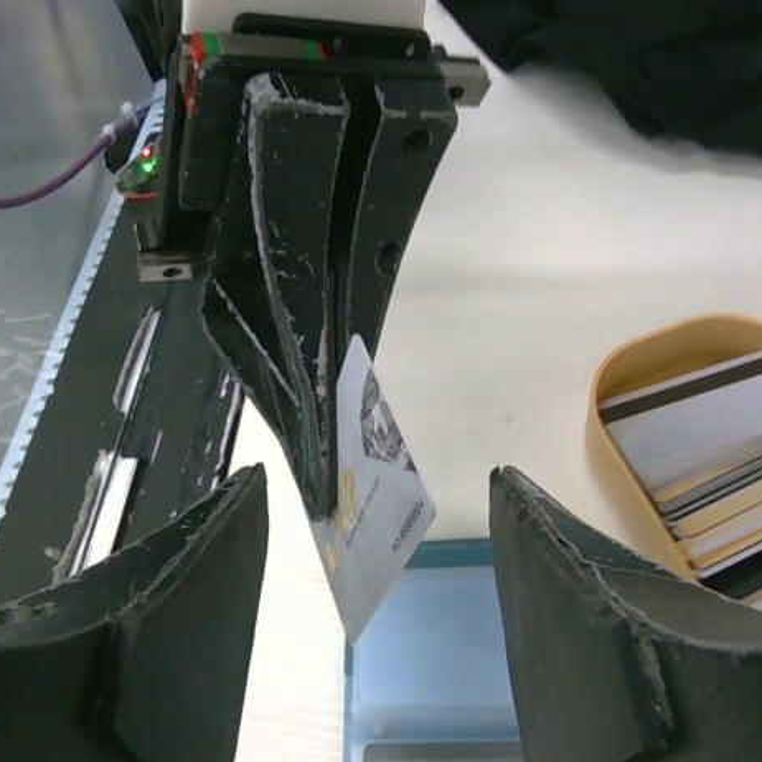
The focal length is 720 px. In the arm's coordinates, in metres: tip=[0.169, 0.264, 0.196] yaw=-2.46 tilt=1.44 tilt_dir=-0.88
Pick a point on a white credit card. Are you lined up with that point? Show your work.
White credit card: pixel (370, 535)
Spot straight below the gripper: (392, 532)
Error right in the image ≈ -0.007 m
Error up in the image ≈ 0.004 m
Image right, in the arm's axes = (cos(yaw), sin(yaw)) = (cos(-2.46), sin(-2.46)) = (-0.777, -0.630)
Image up, in the arm's axes = (-sin(yaw), cos(yaw)) = (0.630, -0.777)
Move = error right × image right + error up × image up = -0.007 × (-0.777, -0.630) + 0.004 × (0.630, -0.777) = (0.008, 0.001) m
New position = tip + move = (0.169, 0.264) + (0.008, 0.001) = (0.177, 0.265) m
Distance to move = √(0.008² + 0.001²) = 0.008 m
Lined up (within 0.02 m)? 0.008 < 0.02, so yes
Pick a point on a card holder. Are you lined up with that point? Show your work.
Card holder: pixel (700, 342)
Spot straight below the gripper: (392, 532)
Error right in the image ≈ 0.134 m
Error up in the image ≈ 0.132 m
Image right, in the arm's axes = (cos(yaw), sin(yaw)) = (cos(-2.46), sin(-2.46)) = (-0.777, -0.630)
Image up, in the arm's axes = (-sin(yaw), cos(yaw)) = (0.630, -0.777)
Move = error right × image right + error up × image up = 0.134 × (-0.777, -0.630) + 0.132 × (0.630, -0.777) = (-0.021, -0.187) m
New position = tip + move = (0.169, 0.264) + (-0.021, -0.187) = (0.148, 0.077) m
Distance to move = √((-0.021)² + (-0.187)²) = 0.188 m
Lined up (within 0.02 m)? 0.188 ≥ 0.02, so no
